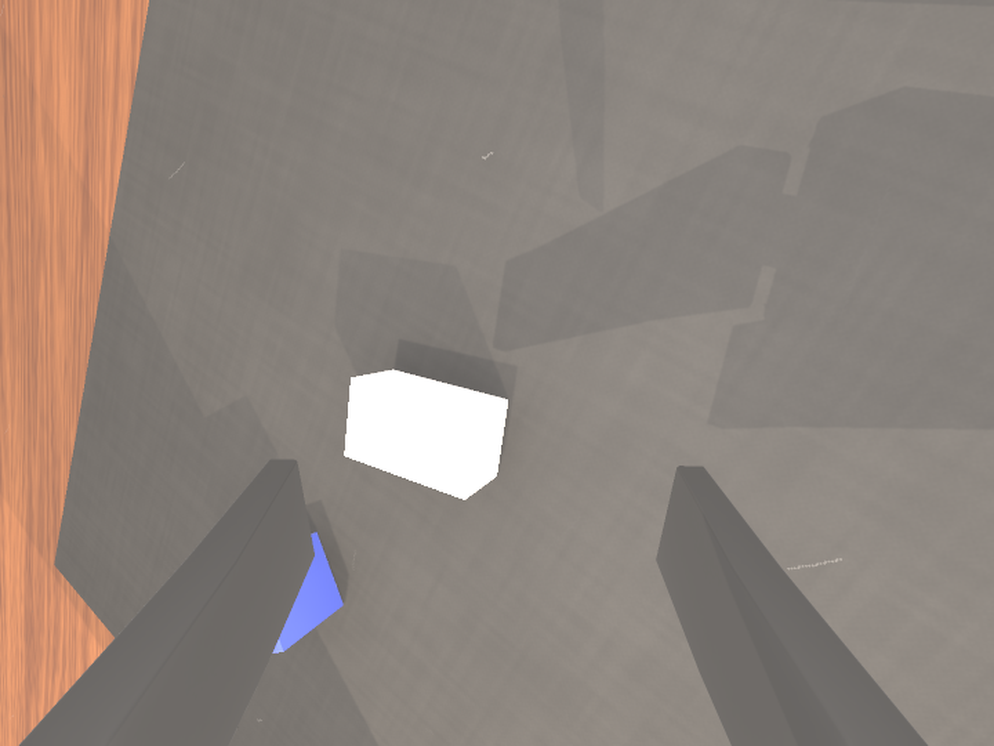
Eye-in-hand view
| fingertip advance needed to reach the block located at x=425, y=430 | 48 millimetres. |
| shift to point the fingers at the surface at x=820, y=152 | Right: 75 millimetres; up: 60 millimetres. |
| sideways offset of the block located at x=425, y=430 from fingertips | Left: 18 millimetres. |
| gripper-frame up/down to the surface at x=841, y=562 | Down: 30 millimetres. |
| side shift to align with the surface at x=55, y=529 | Left: 260 millimetres. |
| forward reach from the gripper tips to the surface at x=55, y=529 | 152 millimetres. |
